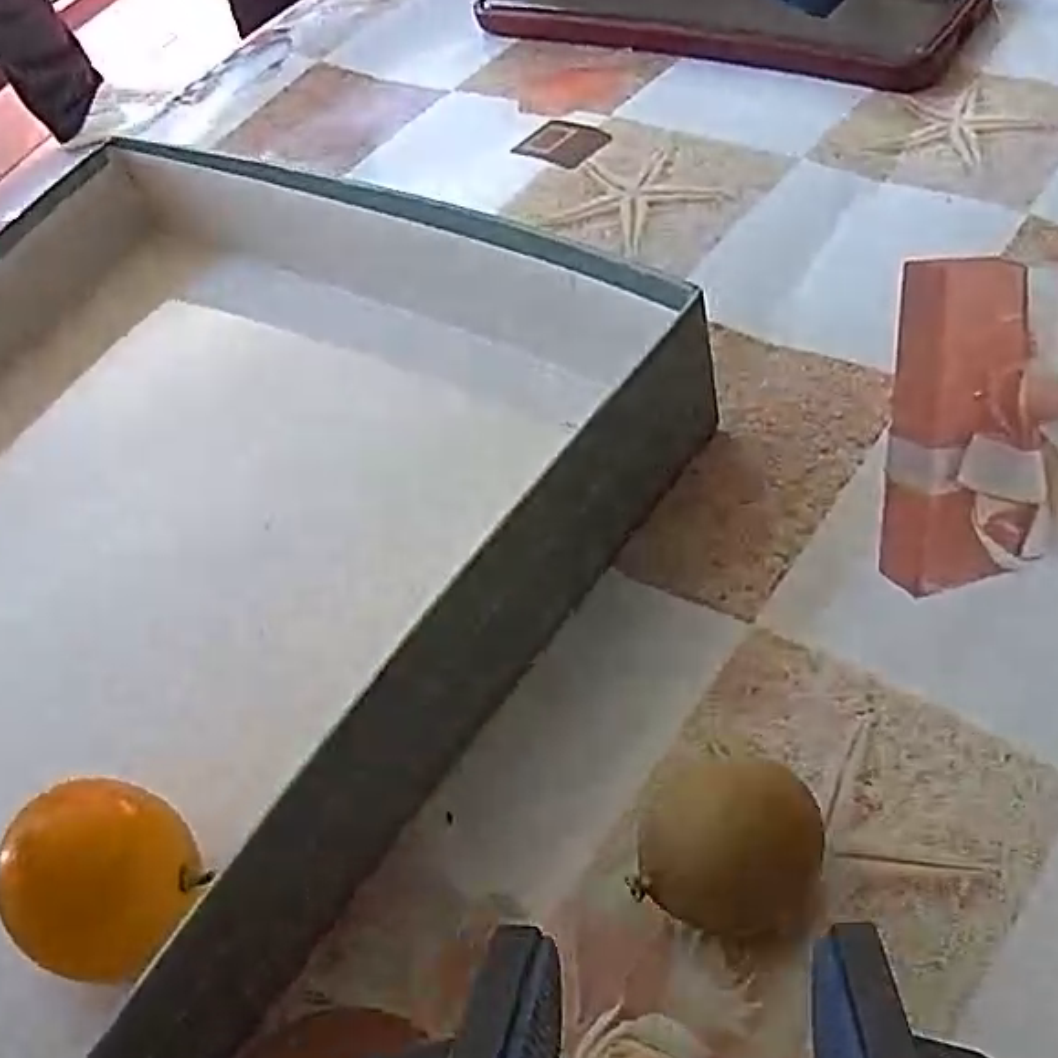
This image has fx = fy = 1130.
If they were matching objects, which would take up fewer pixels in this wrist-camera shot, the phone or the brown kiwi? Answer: the phone
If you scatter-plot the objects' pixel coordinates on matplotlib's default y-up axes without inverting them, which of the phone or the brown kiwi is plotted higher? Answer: the brown kiwi
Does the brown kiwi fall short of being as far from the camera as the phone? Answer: yes
